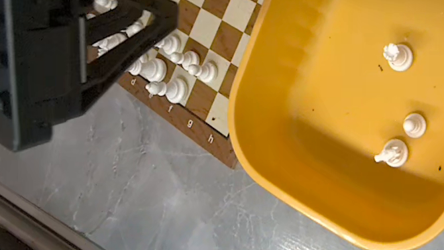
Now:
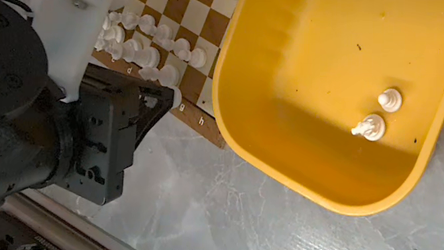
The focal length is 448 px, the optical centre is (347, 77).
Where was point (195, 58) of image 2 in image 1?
[205, 72]
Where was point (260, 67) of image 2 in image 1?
[276, 85]
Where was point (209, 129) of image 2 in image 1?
[219, 148]
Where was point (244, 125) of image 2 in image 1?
[259, 146]
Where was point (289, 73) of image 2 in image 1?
[306, 91]
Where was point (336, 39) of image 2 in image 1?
[356, 58]
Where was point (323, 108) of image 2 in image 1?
[341, 130]
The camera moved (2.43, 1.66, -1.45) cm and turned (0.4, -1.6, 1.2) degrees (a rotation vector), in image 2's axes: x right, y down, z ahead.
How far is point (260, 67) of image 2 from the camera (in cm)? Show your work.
Match in image 1: (276, 85)
Lens distortion: small
Without the rotation = (276, 85) rotated by (-0.4, 1.6, -1.2) degrees = (289, 89)
Parallax in x = 289 - 260 = 29 px
Pixels from centre = 289 - 347 = -58 px
Depth = (focal length * move right - pixels from centre * move ahead) / parallax = (448 * 2.43 - (-58) * (-1.45)) / 29 = (1088.64 - 84.1) / 29 = 1004.54 / 29 = 34.6 cm
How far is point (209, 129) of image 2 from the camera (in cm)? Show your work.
Match in image 1: (219, 148)
Lens distortion: small, but non-square pixels can throw off triangulation
Depth by eye ~ 38.0 cm
